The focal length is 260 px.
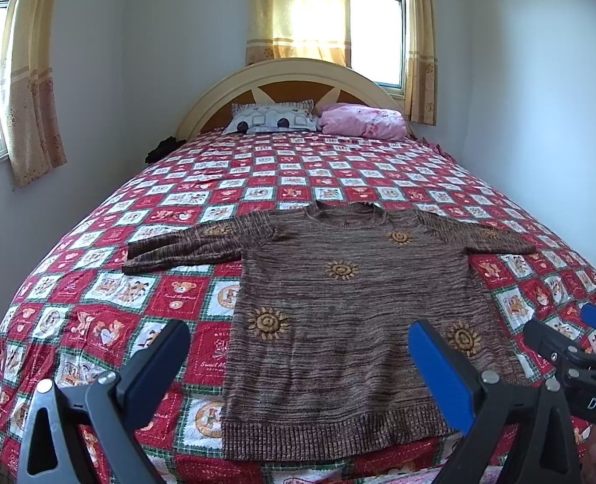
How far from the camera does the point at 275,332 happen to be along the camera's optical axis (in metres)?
0.296

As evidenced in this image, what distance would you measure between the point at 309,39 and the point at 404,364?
207.6 cm

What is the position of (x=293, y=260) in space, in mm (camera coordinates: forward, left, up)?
(420, 8, -29)

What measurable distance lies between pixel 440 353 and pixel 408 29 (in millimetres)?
2264

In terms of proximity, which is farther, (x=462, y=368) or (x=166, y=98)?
(x=166, y=98)

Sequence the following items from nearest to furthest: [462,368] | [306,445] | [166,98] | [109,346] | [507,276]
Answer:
[462,368] < [306,445] < [109,346] < [507,276] < [166,98]

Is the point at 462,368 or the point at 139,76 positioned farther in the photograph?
the point at 139,76

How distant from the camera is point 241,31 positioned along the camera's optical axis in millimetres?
1398

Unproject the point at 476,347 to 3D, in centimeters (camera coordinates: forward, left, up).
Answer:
(25.7, -22.6, -13.3)

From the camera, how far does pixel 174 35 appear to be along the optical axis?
133.9cm

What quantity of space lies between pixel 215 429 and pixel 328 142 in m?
1.284

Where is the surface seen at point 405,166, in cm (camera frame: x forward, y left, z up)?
(92.3, -41.2, 28.8)

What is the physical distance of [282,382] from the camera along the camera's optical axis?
0.796 feet

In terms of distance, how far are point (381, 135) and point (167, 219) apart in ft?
4.317

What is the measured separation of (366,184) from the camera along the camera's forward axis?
72.9 centimetres

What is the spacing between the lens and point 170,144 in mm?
1571

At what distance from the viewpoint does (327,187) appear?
688 mm

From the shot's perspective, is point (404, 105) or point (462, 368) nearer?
point (462, 368)

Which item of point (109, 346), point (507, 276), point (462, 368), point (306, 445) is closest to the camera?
point (462, 368)

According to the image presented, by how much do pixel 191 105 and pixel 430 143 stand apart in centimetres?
187.6

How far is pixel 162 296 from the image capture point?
1.128 feet

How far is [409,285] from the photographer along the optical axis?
1.157ft

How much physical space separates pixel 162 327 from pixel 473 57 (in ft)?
8.631
